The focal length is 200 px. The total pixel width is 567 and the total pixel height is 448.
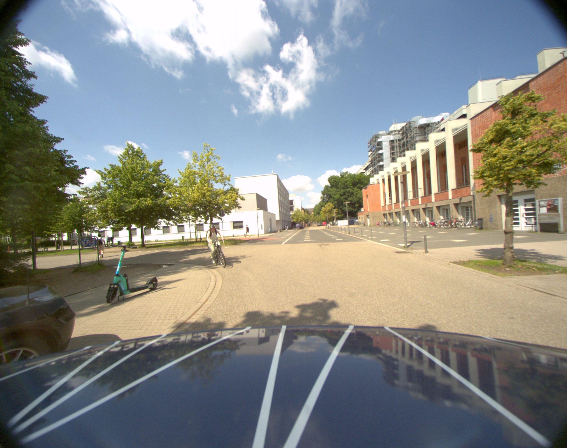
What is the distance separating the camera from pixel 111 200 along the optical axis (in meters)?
16.2

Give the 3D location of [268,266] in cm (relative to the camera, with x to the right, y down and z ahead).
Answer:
(-64, 161, 804)

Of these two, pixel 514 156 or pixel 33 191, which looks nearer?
pixel 514 156

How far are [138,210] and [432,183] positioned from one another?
105 ft

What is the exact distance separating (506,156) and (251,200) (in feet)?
120

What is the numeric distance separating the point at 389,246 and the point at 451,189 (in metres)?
16.4

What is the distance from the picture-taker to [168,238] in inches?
1542

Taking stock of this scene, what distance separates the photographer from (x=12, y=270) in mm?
6199

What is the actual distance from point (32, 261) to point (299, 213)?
165 ft

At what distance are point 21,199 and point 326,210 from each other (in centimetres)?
5133

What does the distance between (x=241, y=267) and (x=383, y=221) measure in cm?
4073

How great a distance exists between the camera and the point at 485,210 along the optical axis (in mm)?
15189

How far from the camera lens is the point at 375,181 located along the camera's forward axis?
44.8m

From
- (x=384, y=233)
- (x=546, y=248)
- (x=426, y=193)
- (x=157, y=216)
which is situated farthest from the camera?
(x=426, y=193)

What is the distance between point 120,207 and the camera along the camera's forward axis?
16.6 meters

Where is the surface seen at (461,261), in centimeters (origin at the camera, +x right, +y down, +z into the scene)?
(609, 121, 684)

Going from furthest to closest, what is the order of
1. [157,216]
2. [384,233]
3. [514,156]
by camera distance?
1. [384,233]
2. [157,216]
3. [514,156]

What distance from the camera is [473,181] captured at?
19.2 feet

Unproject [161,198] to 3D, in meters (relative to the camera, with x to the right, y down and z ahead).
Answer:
(-12.51, -2.86, 20.20)

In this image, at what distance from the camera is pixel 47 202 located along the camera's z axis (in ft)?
23.4

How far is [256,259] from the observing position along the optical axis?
31.1 ft

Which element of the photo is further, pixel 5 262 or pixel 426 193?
pixel 426 193

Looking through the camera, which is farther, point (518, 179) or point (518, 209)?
point (518, 209)
